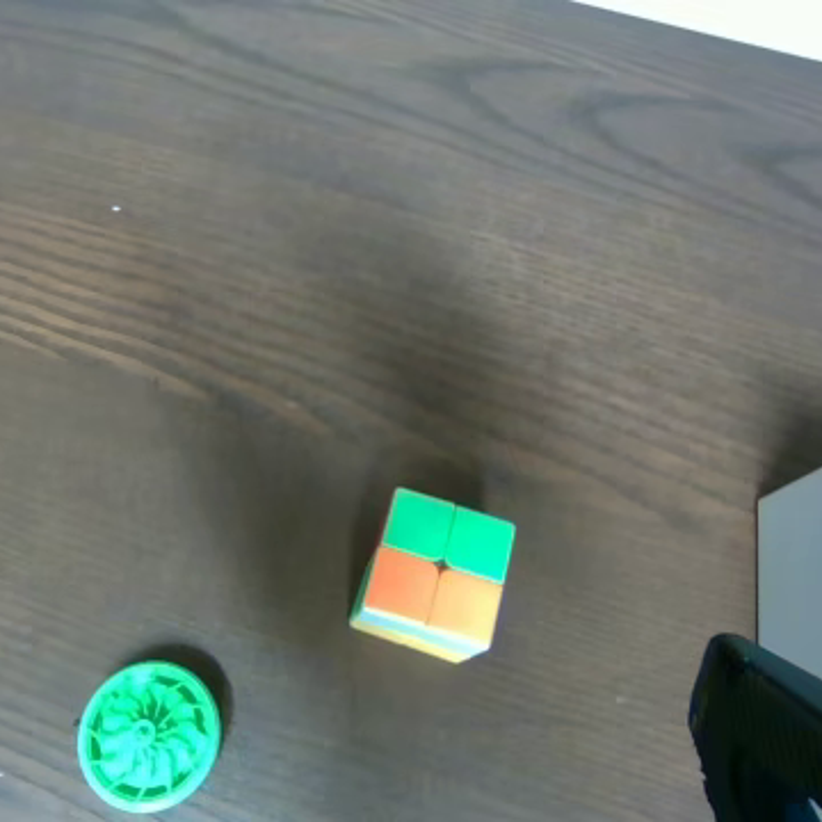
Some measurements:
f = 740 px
**What side-to-side motion aligns the claw with the green disc located at (149, 731)?**
6.6 centimeters to the left

**gripper pushed 6 centimeters where it points... still short of the green disc located at (149, 731)?**
yes

**In the gripper's frame of reference, is the green disc located at (149, 731) up or down from the jaws' axis, and how much?**
15.4 centimeters down

